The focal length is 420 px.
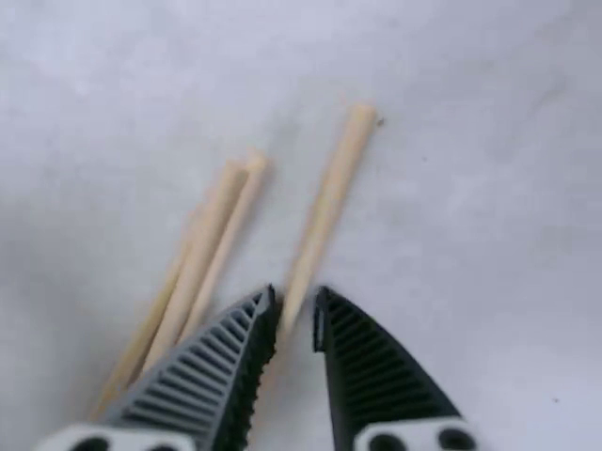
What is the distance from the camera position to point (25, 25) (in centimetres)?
10.1

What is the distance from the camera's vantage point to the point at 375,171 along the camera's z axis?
11.6 cm

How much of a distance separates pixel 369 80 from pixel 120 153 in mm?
68

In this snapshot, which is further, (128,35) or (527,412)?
(527,412)

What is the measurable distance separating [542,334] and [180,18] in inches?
5.52

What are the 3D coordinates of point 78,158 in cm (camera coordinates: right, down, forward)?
(-6.0, -1.8, 11.5)

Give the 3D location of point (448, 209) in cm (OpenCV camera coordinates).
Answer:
(4.1, -0.5, 12.0)

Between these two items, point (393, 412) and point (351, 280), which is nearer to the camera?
point (393, 412)

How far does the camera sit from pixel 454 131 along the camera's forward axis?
0.111 meters

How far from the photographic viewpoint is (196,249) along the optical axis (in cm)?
12.6

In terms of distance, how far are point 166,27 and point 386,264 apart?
0.284 feet

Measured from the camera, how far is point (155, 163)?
0.380ft

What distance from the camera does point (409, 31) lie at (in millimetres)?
103

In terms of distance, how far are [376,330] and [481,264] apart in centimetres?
4.3

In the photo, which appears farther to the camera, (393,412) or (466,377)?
(466,377)

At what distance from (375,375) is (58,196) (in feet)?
0.321

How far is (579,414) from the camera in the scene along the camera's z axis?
0.496 ft

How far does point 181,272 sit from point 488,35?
0.105 meters

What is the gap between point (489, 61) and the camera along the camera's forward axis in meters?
0.104

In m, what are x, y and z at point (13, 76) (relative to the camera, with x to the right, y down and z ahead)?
(-0.072, -0.038, 0.106)

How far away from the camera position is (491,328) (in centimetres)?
13.7
